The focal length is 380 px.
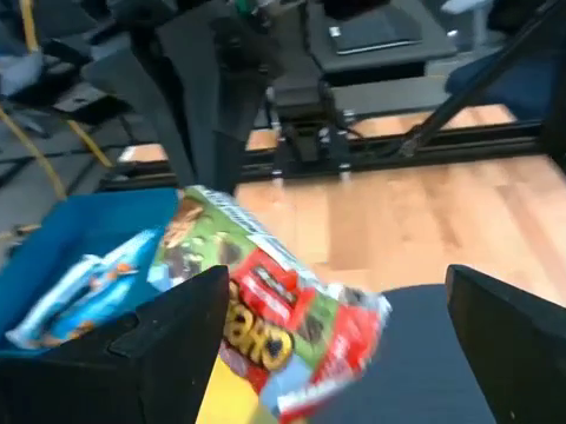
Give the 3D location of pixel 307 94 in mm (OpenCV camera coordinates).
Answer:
(33, -162, 527)

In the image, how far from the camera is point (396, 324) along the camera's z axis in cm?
38.6

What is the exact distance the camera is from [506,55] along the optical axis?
47.8 centimetres

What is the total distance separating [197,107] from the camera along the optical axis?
159 millimetres

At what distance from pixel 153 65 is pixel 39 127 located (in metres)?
3.957

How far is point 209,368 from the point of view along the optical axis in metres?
0.091

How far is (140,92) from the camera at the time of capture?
0.534ft

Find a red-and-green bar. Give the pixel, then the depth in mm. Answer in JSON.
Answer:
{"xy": [276, 309], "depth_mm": 105}

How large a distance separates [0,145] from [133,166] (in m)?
3.415

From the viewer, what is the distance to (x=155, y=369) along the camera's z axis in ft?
0.214

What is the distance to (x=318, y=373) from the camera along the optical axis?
9.8cm

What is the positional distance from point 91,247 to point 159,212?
119mm

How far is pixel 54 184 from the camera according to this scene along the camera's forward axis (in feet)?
8.631

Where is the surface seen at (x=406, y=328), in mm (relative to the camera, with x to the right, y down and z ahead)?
(124, 117, 381)

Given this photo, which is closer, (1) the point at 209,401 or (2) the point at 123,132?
(1) the point at 209,401

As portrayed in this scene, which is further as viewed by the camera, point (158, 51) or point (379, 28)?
point (379, 28)

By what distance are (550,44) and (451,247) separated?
28.9 cm

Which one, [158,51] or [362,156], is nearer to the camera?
[158,51]
